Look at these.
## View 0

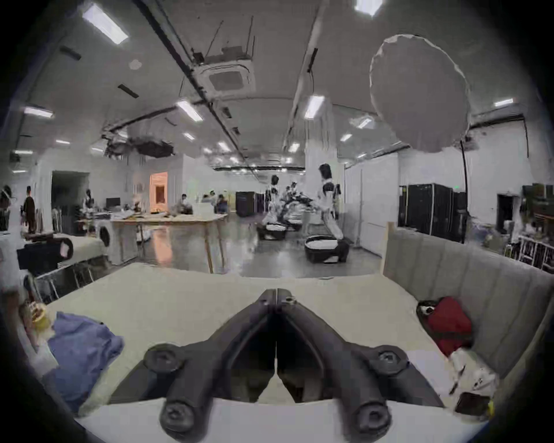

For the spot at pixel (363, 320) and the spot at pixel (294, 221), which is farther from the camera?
the spot at pixel (294, 221)
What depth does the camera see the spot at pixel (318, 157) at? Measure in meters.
5.53 metres
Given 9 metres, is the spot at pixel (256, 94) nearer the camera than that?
yes
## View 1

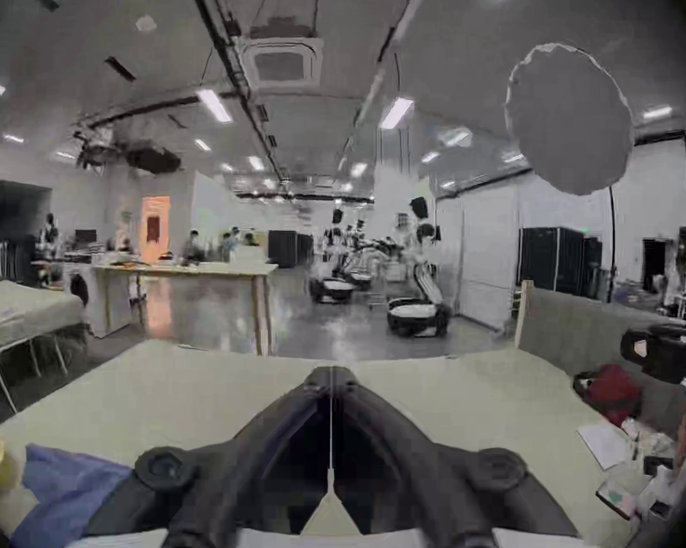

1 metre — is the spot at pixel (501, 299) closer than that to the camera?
no
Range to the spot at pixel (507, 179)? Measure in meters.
6.57 metres
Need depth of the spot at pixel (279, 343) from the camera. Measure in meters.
2.23 metres
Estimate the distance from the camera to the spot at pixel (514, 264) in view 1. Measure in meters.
2.27 metres
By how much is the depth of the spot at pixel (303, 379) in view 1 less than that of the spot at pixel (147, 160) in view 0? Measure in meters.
5.00 metres
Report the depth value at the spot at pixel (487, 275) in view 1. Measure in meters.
2.71 metres
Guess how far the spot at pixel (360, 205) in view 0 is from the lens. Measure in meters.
3.04 metres
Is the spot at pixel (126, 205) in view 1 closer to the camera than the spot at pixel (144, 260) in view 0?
no
